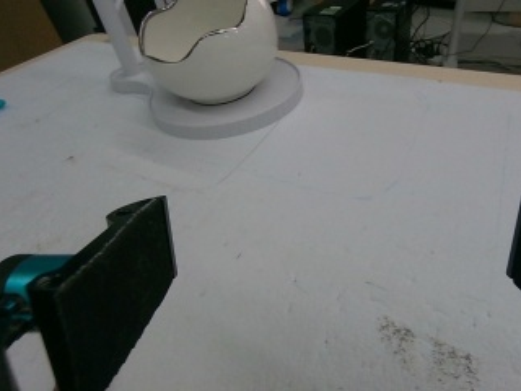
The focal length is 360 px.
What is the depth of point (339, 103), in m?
0.36
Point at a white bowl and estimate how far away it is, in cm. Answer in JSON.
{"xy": [207, 38], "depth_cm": 29.2}
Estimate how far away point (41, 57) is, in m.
0.56
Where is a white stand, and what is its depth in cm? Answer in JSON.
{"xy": [189, 119], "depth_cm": 34.3}
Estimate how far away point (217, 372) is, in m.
0.18
